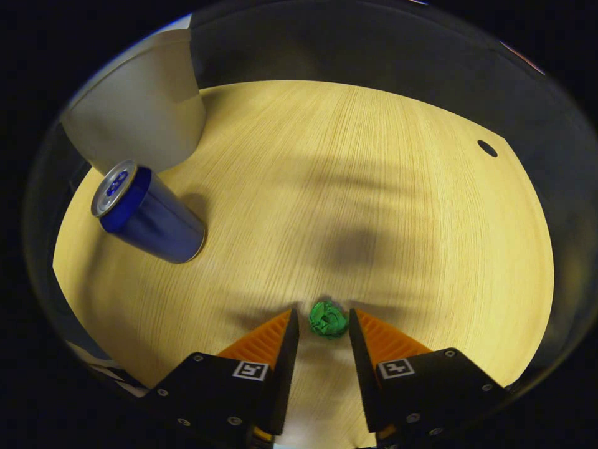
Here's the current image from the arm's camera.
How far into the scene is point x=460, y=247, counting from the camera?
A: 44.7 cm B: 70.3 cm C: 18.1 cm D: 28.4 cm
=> C
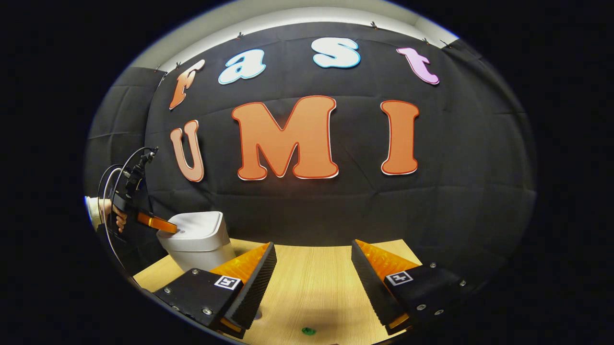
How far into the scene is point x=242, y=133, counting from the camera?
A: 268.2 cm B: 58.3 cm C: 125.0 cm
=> B
